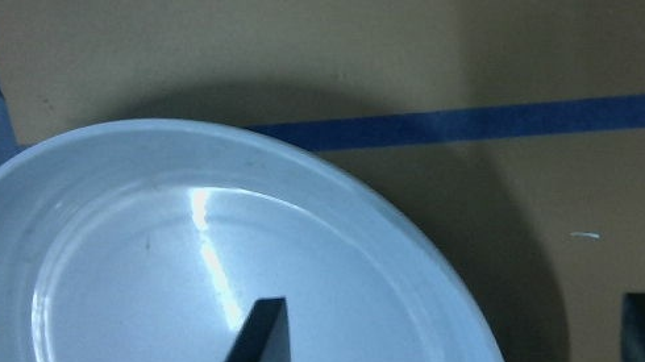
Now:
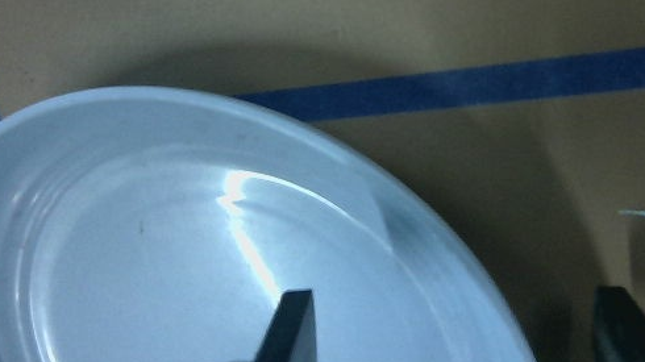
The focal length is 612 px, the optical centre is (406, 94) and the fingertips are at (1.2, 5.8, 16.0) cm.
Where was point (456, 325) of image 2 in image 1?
[433, 330]
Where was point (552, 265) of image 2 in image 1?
[514, 278]
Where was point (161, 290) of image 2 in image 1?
[162, 301]
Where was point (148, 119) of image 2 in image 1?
[167, 147]
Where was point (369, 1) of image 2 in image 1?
[368, 51]
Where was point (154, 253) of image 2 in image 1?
[158, 267]
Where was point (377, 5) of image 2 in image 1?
[375, 55]
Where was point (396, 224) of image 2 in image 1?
[384, 241]
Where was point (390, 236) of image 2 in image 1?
[377, 252]
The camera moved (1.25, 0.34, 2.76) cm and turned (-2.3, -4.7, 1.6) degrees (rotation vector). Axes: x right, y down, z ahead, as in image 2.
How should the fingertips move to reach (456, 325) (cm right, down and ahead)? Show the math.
Match in image 1: (433, 330)
Lens distortion: small
With the camera's turn undone = (433, 330) rotated by (2.3, 4.7, -1.6) degrees = (489, 302)
Parallax in x = 489 - 456 = 33 px
Pixels from centre = 489 - 406 = 83 px
Depth = (focal length * move right - pixels from centre * move ahead) / parallax = (612 * 1.25 - 83 * 2.76) / 33 = (765 - 229.08) / 33 = 535.92 / 33 = 16.2 cm
Right of the camera = (x - centre x) * depth / focal length = (456 - 406) * 16.2 / 612 = 1.3 cm
Down from the camera = (y - centre y) * depth / focal length = (325 - 94) * 16.2 / 612 = 6.1 cm
Offset = (right, down, depth) - fingertips = (1.3, 6.1, 16.2) - (1.2, 5.8, 16.0) = (0.1, 0.3, 0.2) cm
Between the fingers? yes
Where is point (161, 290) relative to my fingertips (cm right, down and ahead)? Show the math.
Match in image 1: (162, 301)
Lens distortion: small
With the camera's turn undone = (162, 301) rotated by (2.3, 4.7, -1.6) degrees = (226, 274)
Parallax in x = 226 - 161 = 65 px
Pixels from centre = 226 - 406 = -180 px
Depth = (focal length * move right - pixels from centre * move ahead) / parallax = (612 * 1.25 - (-180) * 2.76) / 65 = (765 - (-496.8)) / 65 = 1261.8 / 65 = 19.4 cm
Right of the camera = (x - centre x) * depth / focal length = (161 - 406) * 19.4 / 612 = -7.8 cm
Down from the camera = (y - centre y) * depth / focal length = (290 - 94) * 19.4 / 612 = 6.2 cm
Offset = (right, down, depth) - fingertips = (-7.8, 6.2, 19.4) - (1.2, 5.8, 16.0) = (-9.0, 0.4, 3.4) cm
Between the fingers? no
